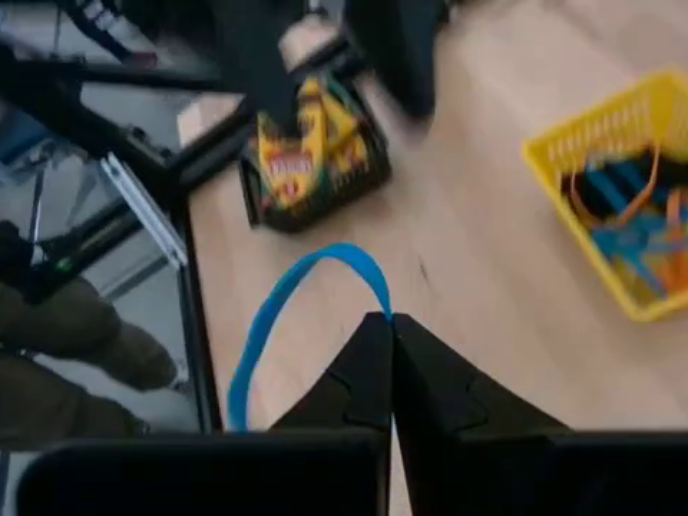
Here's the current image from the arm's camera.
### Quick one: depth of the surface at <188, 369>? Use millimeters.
483 millimeters

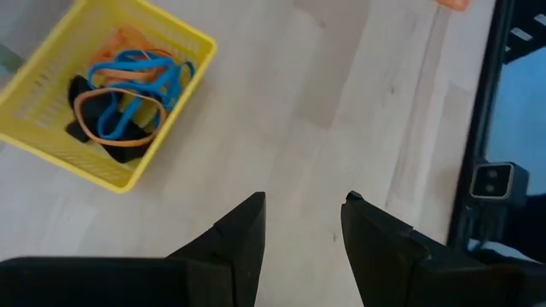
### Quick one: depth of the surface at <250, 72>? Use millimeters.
309 millimeters

